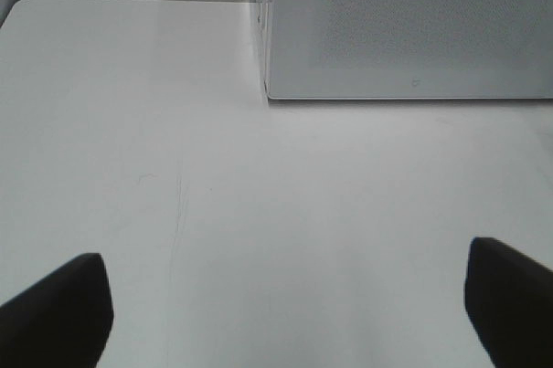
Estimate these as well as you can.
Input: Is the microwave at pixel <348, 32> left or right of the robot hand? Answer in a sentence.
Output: To center on the microwave at pixel <348, 32>, the arm must translate right.
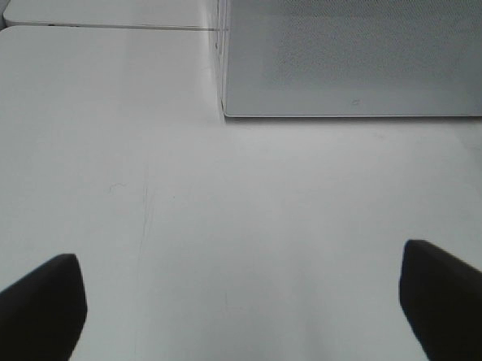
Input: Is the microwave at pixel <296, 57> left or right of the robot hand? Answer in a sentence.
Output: To center on the microwave at pixel <296, 57>, the arm must translate right.
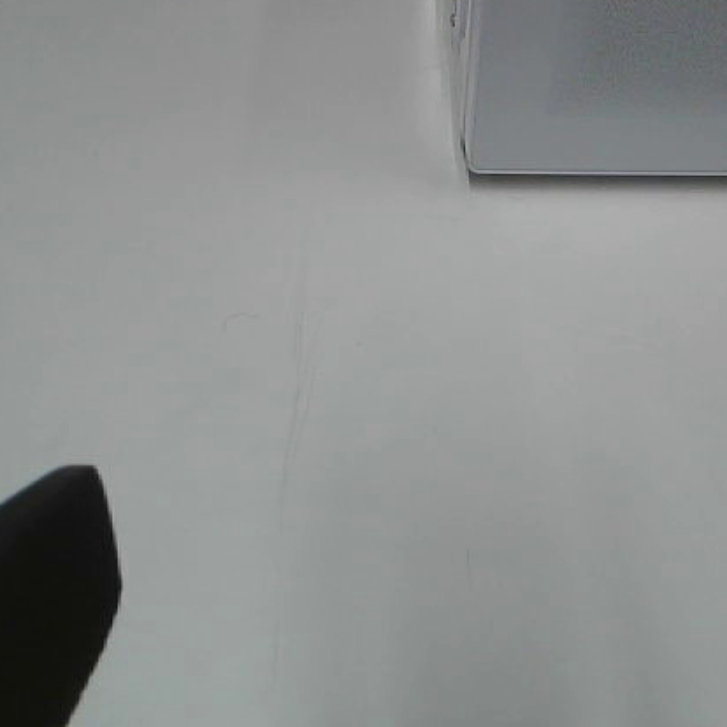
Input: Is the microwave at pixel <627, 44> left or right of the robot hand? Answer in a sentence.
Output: To center on the microwave at pixel <627, 44>, the arm must translate right.
